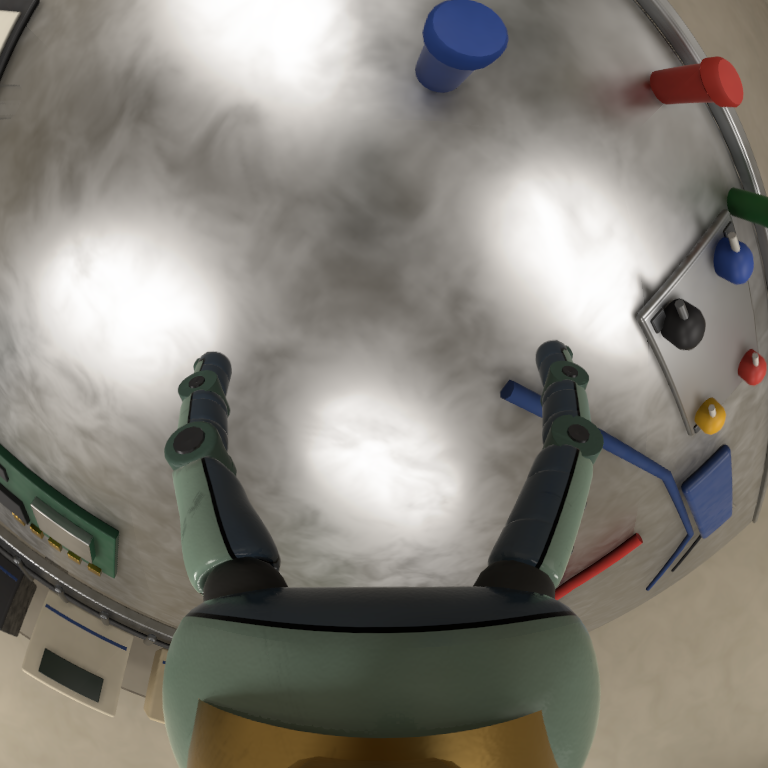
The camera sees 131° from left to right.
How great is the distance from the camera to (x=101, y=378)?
0.22m

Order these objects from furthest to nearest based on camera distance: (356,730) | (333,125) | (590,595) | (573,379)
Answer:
(590,595), (333,125), (573,379), (356,730)

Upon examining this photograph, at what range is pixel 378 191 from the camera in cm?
16.1

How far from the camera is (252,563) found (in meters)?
0.04

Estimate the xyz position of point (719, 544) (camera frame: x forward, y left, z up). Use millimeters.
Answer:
(639, -1142, -547)

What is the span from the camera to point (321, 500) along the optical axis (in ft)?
0.98

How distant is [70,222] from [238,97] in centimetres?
15.0

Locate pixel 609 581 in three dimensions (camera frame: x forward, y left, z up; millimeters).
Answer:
(542, -503, -440)

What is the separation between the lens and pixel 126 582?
493 millimetres

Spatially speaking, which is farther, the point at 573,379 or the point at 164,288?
the point at 164,288

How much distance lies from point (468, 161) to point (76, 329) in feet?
1.01

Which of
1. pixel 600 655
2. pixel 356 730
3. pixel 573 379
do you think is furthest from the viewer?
pixel 600 655

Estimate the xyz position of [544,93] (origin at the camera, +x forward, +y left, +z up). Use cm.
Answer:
(12.5, -9.1, 16.4)

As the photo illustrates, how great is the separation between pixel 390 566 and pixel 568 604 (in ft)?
1.83

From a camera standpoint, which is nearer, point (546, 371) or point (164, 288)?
point (546, 371)

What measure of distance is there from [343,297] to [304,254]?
1.37 inches

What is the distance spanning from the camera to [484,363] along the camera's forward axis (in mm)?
223

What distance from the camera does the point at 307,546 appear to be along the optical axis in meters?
0.35

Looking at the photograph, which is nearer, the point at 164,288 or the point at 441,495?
the point at 164,288

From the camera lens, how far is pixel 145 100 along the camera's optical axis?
0.11 meters

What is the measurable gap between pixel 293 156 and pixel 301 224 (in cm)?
4.0

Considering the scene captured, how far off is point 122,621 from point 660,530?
7.003 feet

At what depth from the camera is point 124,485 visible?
294 millimetres
